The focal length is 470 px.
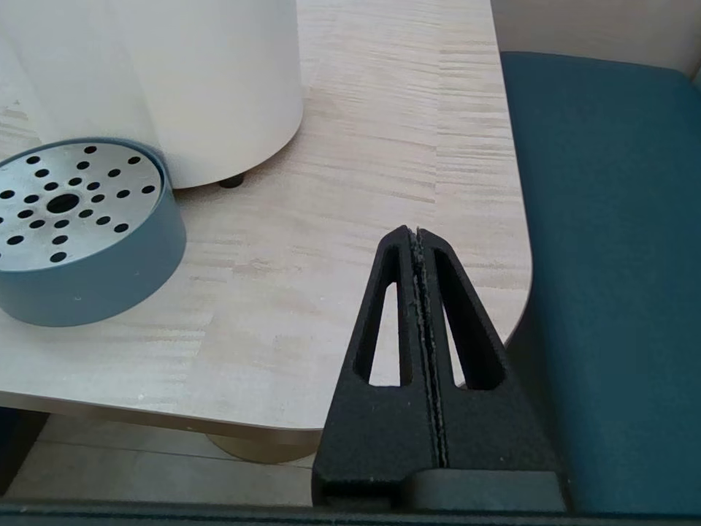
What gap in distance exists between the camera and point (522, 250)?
31.1 centimetres

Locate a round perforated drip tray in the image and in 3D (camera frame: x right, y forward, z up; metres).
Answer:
[60,226], at (-0.166, 0.271, 0.021)

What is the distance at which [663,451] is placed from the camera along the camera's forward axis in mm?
470

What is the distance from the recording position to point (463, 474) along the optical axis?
0.065 m

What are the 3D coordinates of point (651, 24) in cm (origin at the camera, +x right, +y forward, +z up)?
(69.6, 103.7, 55.2)

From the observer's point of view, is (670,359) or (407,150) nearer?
(407,150)

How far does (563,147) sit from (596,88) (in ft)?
0.801

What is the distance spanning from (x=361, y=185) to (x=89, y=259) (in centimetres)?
19.2

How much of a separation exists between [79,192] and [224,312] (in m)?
0.115

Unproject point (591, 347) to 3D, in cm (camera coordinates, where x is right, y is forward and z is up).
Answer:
(29.2, 55.2, -10.2)

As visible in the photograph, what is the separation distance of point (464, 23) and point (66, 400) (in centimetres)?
56.8

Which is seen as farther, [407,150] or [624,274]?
[624,274]

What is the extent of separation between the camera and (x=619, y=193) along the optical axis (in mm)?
732

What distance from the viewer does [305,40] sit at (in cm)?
53.4

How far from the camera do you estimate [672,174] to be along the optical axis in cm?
76.3

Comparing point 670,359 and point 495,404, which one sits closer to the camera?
point 495,404

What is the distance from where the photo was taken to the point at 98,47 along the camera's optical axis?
0.264 m

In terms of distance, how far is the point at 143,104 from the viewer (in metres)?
0.292
